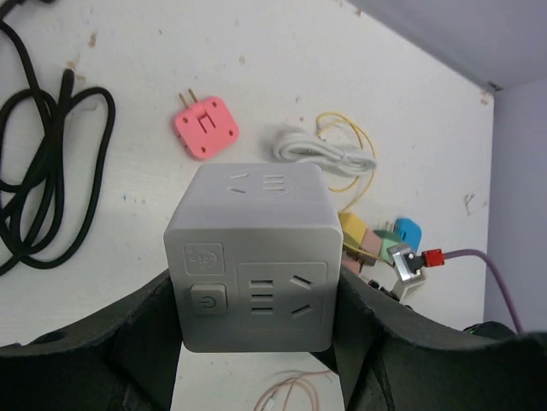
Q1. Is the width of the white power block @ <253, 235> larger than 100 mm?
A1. no

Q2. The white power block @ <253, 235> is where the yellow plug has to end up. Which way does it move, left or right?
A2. left

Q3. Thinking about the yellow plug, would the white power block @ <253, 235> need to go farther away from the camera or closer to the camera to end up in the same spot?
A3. farther

